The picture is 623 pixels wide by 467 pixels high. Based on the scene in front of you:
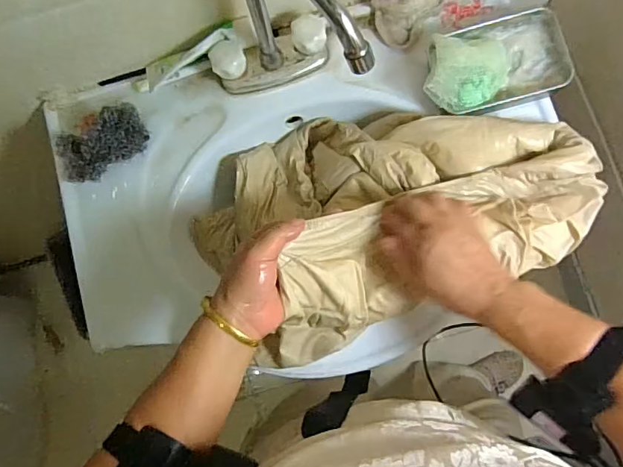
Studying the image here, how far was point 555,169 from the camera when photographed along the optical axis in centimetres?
48.2

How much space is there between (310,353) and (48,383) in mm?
1063

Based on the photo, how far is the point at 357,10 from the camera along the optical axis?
0.61 meters

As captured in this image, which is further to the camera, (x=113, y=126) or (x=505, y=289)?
(x=113, y=126)

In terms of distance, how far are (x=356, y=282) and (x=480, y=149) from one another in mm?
199

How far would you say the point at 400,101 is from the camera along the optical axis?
0.59 metres

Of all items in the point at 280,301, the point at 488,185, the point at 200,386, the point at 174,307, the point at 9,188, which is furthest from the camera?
the point at 9,188

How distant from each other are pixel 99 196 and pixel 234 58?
0.23m

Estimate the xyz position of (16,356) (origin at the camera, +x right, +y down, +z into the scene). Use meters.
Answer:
(-0.759, 0.318, 1.227)

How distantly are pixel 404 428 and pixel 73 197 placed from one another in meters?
0.48

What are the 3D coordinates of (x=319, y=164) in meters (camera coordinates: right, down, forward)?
(0.011, -0.089, 0.606)

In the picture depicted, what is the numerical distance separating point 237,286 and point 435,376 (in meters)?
0.83

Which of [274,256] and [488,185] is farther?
[488,185]

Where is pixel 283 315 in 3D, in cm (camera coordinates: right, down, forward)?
(-2.5, 7.3, 42.4)

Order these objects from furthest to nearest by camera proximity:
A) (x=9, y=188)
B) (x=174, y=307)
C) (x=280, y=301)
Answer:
1. (x=9, y=188)
2. (x=174, y=307)
3. (x=280, y=301)

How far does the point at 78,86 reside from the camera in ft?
2.01

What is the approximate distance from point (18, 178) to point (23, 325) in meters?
0.40

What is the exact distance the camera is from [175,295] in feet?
1.84

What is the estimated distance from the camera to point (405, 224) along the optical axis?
451mm

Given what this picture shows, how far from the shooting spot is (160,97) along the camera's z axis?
23.69 inches

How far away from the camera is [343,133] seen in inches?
22.31

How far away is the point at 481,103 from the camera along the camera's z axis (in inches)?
20.96

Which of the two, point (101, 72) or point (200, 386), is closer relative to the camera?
point (200, 386)
